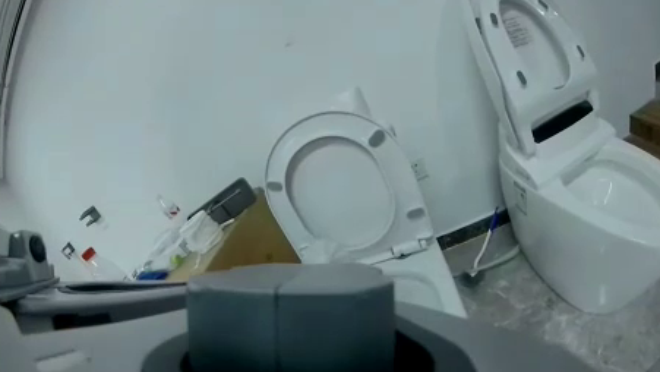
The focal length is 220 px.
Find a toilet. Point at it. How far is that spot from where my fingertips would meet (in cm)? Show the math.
Where the fingertips would meet: at (294, 294), depth ≈ 10.7 cm
Toilet: at (343, 192), depth ≈ 52.1 cm
Ahead = object depth - fingertip depth = 52.1 - 10.7 = 41.4 cm
Right of the fingertips ≈ 8.9 cm
Down from the fingertips ≈ -4.9 cm
Distance = sqrt(ahead^2 + right^2 + down^2) = sqrt(41.4^2 + 8.9^2 + (-4.9)^2) = 42.6 cm
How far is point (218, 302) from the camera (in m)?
0.052
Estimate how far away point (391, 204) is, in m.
0.491
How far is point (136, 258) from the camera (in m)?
1.175
